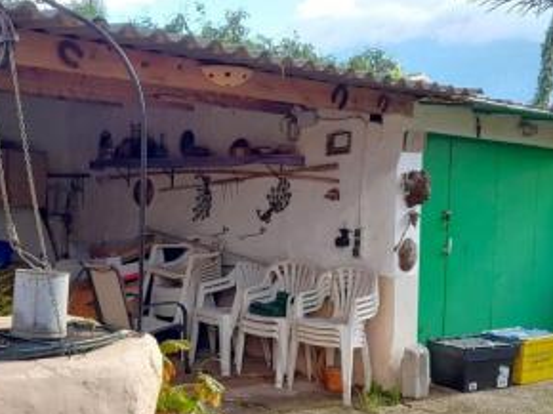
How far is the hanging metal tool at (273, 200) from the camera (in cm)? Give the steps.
Opposite edges: (289, 180), (262, 223)
Actual size parallel to the image plane ≈ 41.3 cm
Size in pixels = √((289 − 262)² + (223 − 180)²) = 51 px
Focal length ≈ 720 px
Distance = focal length × actual size ÷ size in pixels = 720 × 41.3 ÷ 51 = 583.1 cm
